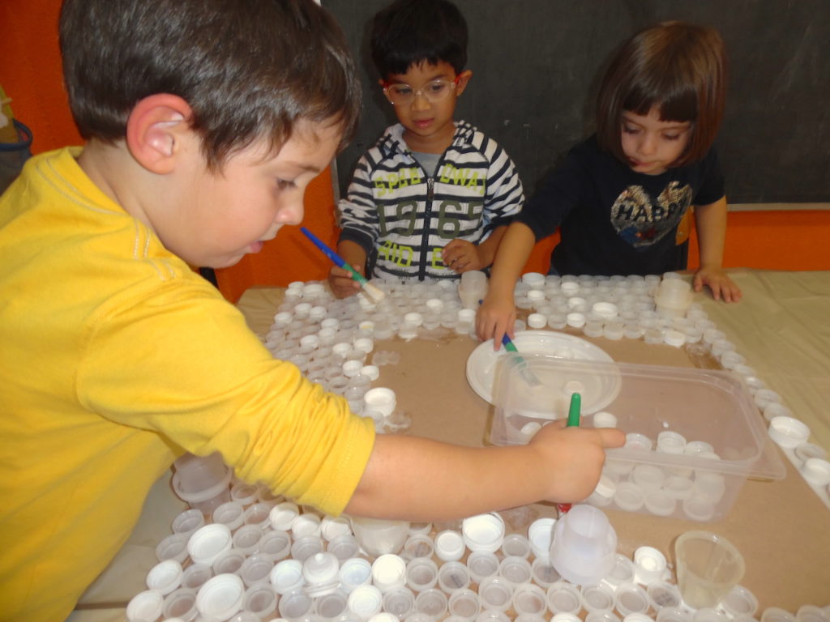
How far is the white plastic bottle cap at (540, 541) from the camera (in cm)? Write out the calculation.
Opposite edges: (544, 517), (536, 557)
Physical span ≈ 4.4 cm
Apparent span = sqrt((544 - 536)^2 + (557 - 517)^2) = 41 px
Focal length ≈ 510 px
Depth = focal length * physical span / apparent span = 510 * 4.4 / 41 = 54.7 cm
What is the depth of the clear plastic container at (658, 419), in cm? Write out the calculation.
Opposite edges: (489, 432), (783, 463)
Physical span ≈ 38.2 cm
Apparent span = sqrt((783 - 489)^2 + (463 - 432)^2) = 296 px
Depth = focal length * physical span / apparent span = 510 * 38.2 / 296 = 65.8 cm
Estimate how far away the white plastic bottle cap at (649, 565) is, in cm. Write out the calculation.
Opposite edges: (649, 546), (649, 584)
Physical span ≈ 3.9 cm
Apparent span = 584 - 546 = 38 px
Depth = focal length * physical span / apparent span = 510 * 3.9 / 38 = 52.3 cm
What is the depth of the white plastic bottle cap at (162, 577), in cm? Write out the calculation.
Opposite edges: (146, 577), (183, 577)
Physical span ≈ 3.8 cm
Apparent span = 183 - 146 = 37 px
Depth = focal length * physical span / apparent span = 510 * 3.8 / 37 = 52.4 cm
